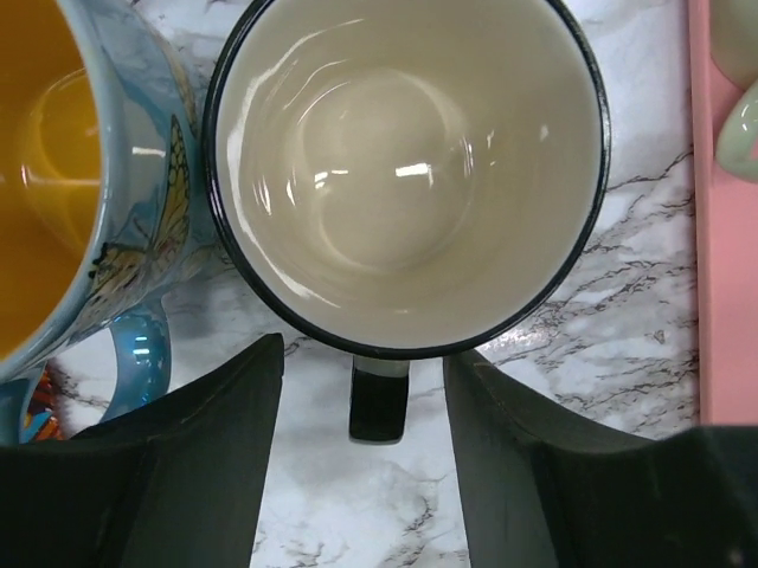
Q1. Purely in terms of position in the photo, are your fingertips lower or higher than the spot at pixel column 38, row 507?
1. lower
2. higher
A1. 2

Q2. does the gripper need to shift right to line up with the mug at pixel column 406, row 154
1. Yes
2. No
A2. 1

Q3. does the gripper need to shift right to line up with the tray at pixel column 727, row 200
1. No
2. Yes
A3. 2

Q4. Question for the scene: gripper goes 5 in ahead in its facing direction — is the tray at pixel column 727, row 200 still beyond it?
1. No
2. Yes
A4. 1

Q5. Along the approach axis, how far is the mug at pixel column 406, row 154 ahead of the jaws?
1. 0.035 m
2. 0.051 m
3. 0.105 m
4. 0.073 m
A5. 4

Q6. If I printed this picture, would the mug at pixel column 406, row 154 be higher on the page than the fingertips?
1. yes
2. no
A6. 1

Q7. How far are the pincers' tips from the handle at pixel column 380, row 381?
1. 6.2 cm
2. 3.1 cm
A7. 2

